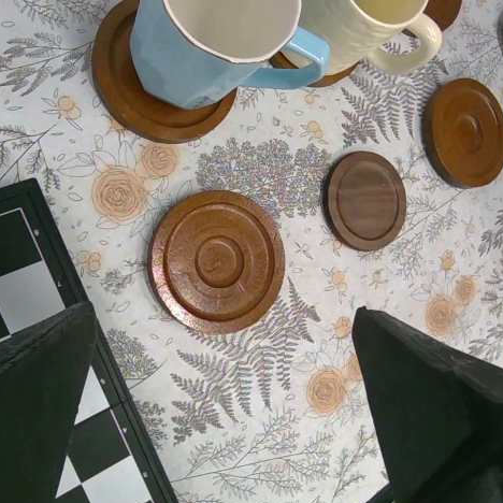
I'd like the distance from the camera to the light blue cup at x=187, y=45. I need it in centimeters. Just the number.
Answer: 23.7
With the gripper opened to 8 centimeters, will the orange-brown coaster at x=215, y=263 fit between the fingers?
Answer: No.
